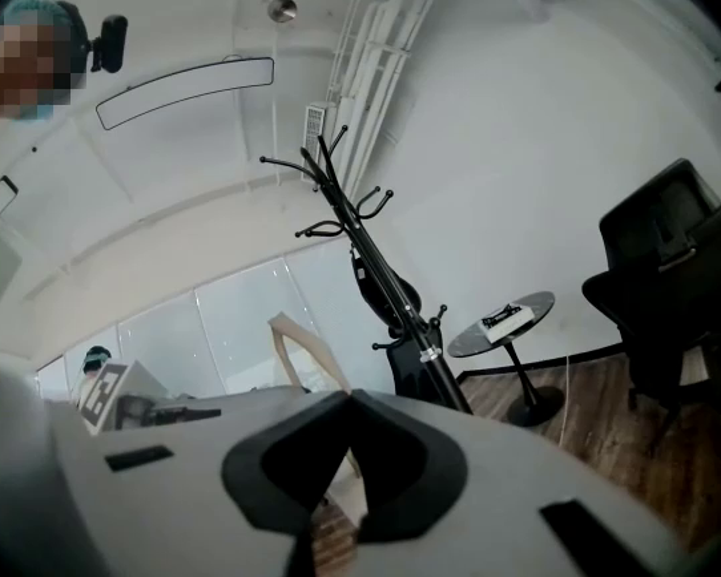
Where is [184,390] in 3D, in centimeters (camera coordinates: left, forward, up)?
(168.9, 140.4, -99.3)

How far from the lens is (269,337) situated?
185.4 centimetres

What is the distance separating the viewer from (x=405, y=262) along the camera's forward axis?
248.2 centimetres

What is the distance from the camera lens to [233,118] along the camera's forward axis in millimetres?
1436

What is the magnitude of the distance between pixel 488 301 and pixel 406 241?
1.135 meters

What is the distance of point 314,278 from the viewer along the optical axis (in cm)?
223.5

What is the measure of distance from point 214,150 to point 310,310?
2.098m

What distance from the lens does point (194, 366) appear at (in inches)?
60.00

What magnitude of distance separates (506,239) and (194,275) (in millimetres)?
3043

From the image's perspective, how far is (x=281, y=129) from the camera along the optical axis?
1.761 metres

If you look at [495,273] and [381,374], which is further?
[381,374]

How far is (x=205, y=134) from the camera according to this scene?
140.5cm

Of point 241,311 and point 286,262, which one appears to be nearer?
point 241,311

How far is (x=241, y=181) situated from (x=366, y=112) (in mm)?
1759

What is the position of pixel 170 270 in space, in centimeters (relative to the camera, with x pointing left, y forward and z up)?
(217.5, 175.1, 21.3)

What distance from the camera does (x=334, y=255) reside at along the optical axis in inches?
95.25

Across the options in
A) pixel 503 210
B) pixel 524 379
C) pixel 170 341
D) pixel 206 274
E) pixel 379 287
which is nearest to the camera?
pixel 379 287

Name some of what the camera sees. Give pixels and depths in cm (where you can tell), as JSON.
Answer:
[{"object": "umbrella", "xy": [383, 295], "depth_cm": 53.9}, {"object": "coat stand", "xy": [342, 190]}]
